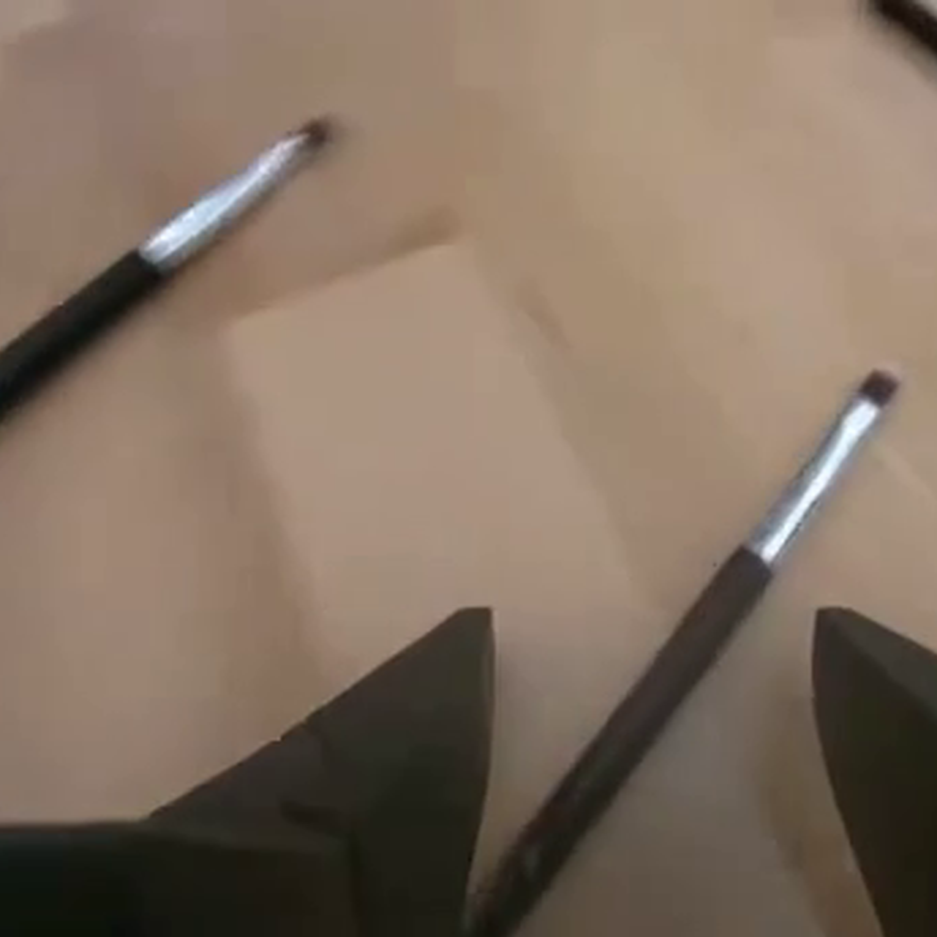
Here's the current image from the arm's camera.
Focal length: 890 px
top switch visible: no
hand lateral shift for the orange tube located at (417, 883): not in this picture
left or right from the gripper to the thin silver-ferruled brush located at (736, 584): right
